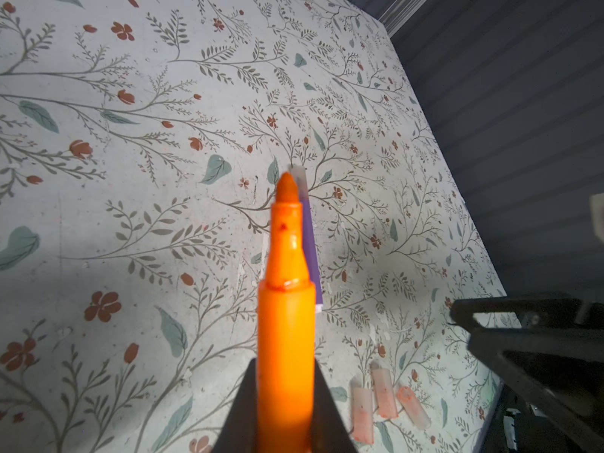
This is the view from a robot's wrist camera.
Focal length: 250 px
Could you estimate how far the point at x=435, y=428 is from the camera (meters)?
About 0.281 meters
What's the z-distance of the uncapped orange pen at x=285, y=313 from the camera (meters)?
About 0.061 meters
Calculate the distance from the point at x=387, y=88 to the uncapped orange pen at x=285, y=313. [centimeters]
About 56.1 centimeters
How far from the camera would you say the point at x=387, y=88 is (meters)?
About 0.519 meters
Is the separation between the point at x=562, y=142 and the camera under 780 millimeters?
Yes
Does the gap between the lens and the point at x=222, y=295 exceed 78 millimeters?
Yes
